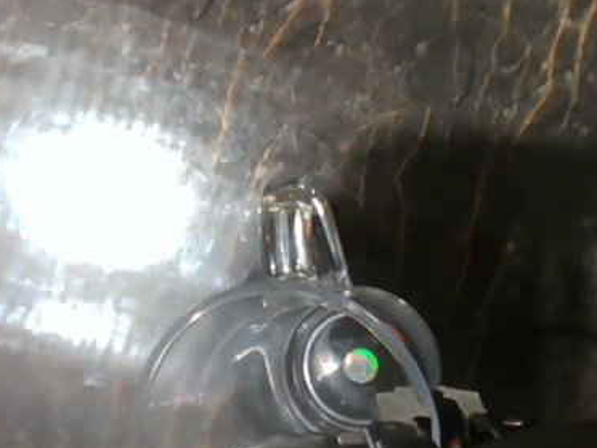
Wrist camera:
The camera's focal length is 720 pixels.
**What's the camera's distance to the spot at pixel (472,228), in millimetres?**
407

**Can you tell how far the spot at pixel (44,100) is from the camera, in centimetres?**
37

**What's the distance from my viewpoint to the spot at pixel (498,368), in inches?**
16

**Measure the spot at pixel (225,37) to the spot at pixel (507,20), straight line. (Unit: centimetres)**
16

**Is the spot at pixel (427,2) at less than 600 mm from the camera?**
yes

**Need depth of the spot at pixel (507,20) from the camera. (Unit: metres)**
0.41

